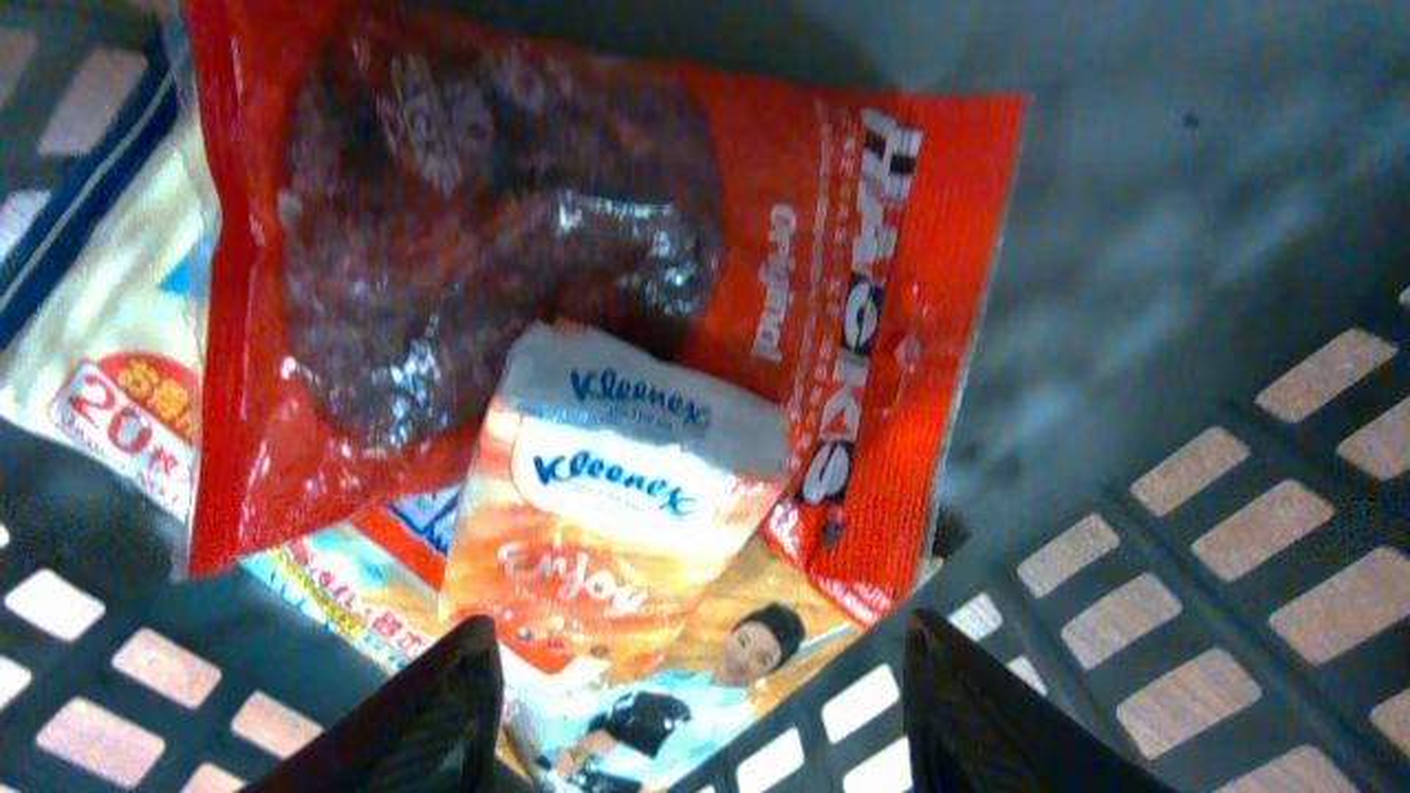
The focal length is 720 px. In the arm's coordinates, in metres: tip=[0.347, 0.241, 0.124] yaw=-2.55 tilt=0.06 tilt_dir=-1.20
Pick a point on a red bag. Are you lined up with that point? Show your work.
Red bag: at (481, 183)
Where the gripper would land: (699, 511)
Error right in the image ~ -0.039 m
Error up in the image ~ 0.054 m
Image right, in the arm's axes = (cos(yaw), sin(yaw)) = (cos(-2.55), sin(-2.55)) = (-0.830, -0.558)
Image up, in the arm's axes = (-sin(yaw), cos(yaw)) = (0.558, -0.830)
Move = error right * image right + error up * image up = -0.039 * (-0.830, -0.558) + 0.054 * (0.558, -0.830) = (0.063, -0.023) m
Target = tip + move = (0.347, 0.241) + (0.063, -0.023) = (0.410, 0.218) m
Length of the move = sqrt(0.063**2 + (-0.023)**2) = 0.067 m
Lined up (within 0.02 m)? 0.067 >= 0.02, so no
